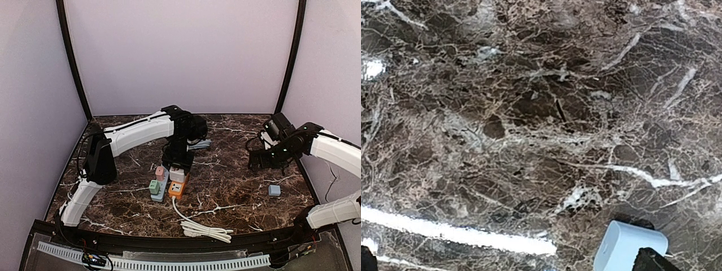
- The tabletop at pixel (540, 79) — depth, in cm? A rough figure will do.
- About 21 cm
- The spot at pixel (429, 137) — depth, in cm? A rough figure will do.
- About 22 cm
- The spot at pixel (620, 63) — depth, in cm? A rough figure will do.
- About 22 cm
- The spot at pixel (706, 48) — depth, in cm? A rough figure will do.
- About 22 cm
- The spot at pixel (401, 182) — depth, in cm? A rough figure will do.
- About 22 cm
